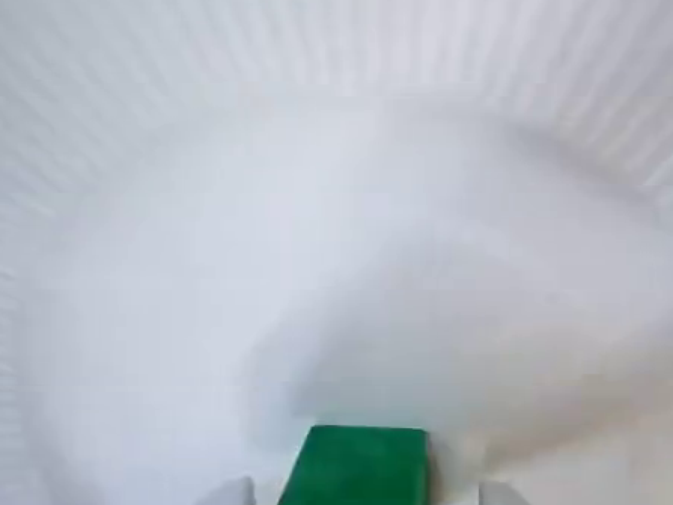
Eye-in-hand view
[INFO] distance from camera to the surface at x=663, y=456 (mm): 104
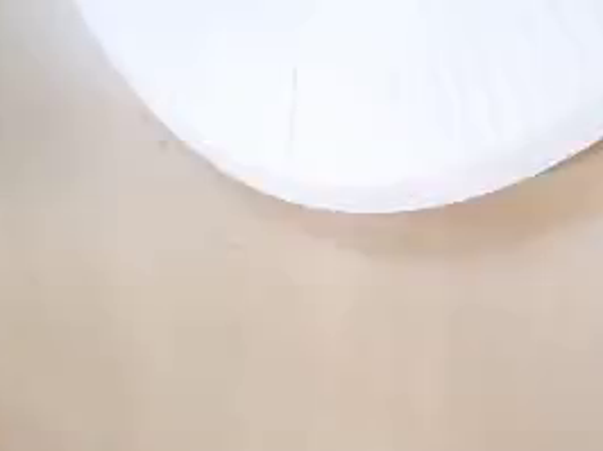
[INFO] distance from camera to the surface at x=542, y=10 (mm): 105
